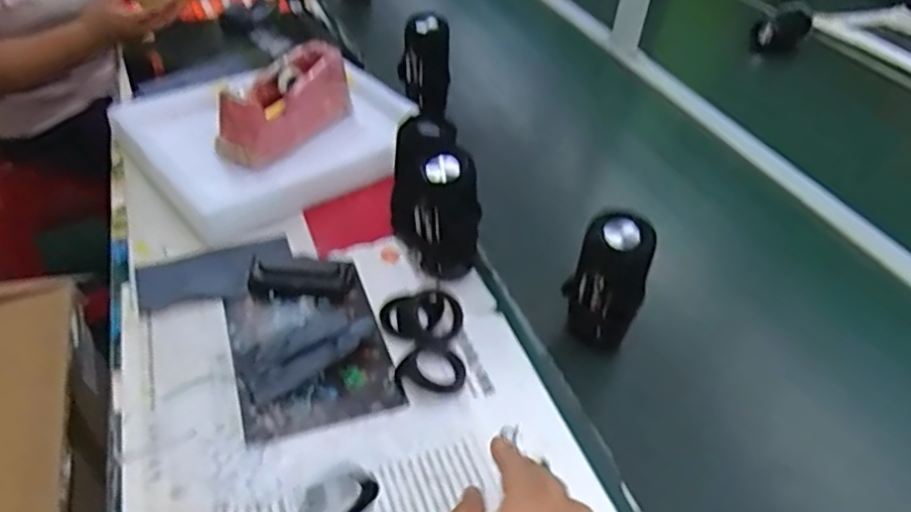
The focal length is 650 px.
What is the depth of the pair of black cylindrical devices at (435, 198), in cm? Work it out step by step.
Edges: (446, 120), (431, 276)
Actual size ≈ 17.1 cm
Size in the image = √((446 − 431)² + (276 − 120)²) = 157 px
Distance from the camera = focal length × actual size / size in the image = 650 × 17.1 / 157 = 70.8 cm
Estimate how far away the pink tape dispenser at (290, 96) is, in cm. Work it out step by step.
Edges: (215, 146), (344, 67)
Actual size ≈ 20.5 cm
Size in the image = √((344 − 215)² + (146 − 67)²) = 151 px
Distance from the camera = focal length × actual size / size in the image = 650 × 20.5 / 151 = 88.2 cm
